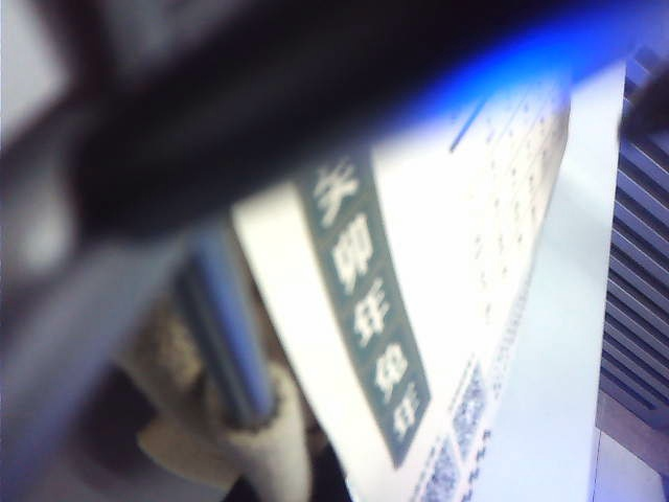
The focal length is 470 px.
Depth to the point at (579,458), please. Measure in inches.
8.2 inches.

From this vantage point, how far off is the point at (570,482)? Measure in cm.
20.1 centimeters.

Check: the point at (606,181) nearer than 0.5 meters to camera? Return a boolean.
True

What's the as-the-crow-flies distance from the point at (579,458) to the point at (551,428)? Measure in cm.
1.8 centimeters.

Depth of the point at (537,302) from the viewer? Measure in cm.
24.5 centimeters.

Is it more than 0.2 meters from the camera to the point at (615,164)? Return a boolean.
True

